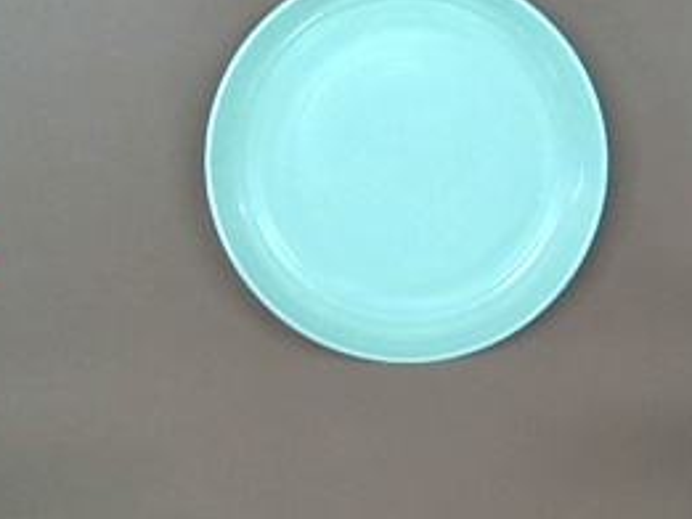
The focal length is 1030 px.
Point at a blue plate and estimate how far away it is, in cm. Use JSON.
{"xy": [409, 131], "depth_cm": 52.4}
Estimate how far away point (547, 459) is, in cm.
56.3
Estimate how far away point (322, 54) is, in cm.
51.3
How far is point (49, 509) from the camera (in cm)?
56.9
